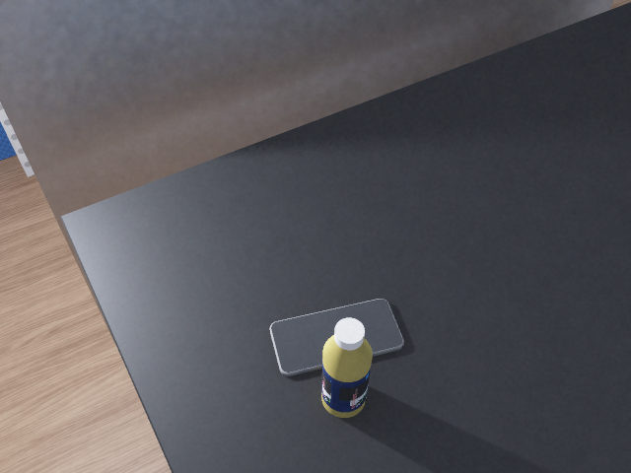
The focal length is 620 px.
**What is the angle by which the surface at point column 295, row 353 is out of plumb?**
around 90 deg

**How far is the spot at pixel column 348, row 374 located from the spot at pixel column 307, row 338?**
around 146 mm

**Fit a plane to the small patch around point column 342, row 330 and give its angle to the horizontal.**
around 0 deg

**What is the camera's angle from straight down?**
around 40 deg

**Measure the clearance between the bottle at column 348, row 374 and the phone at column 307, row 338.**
around 15 mm

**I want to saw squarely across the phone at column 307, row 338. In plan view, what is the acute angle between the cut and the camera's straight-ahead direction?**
around 15 deg

